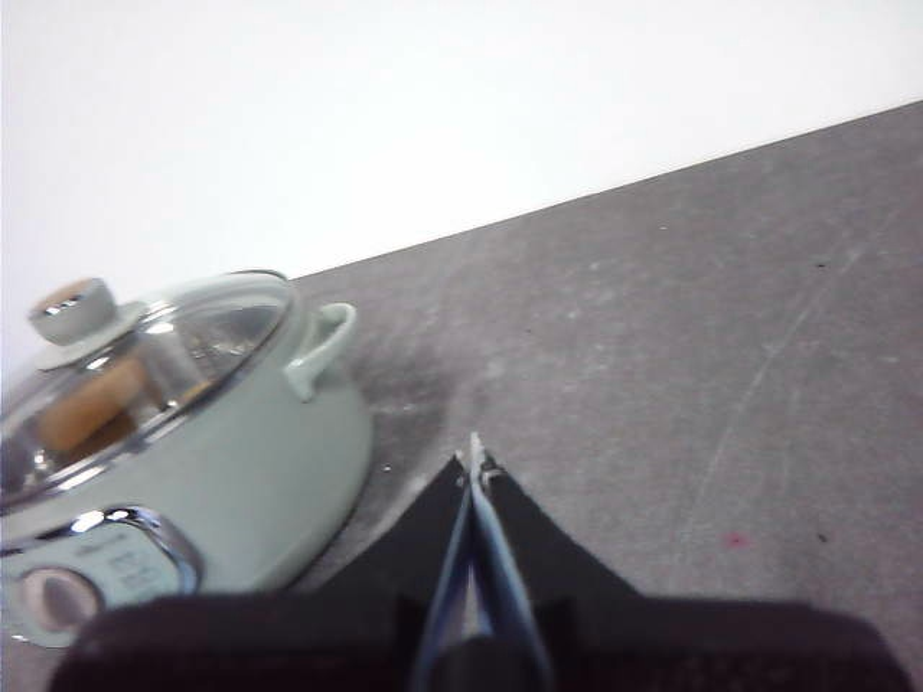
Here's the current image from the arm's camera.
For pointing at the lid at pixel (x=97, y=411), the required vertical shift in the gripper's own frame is down.
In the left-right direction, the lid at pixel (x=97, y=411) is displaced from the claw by 27.1cm to the left.
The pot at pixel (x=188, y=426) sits 32.3cm from the camera.
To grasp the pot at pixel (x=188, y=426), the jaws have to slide left.
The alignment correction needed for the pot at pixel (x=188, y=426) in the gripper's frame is 14.0cm to the left and 8.2cm down.
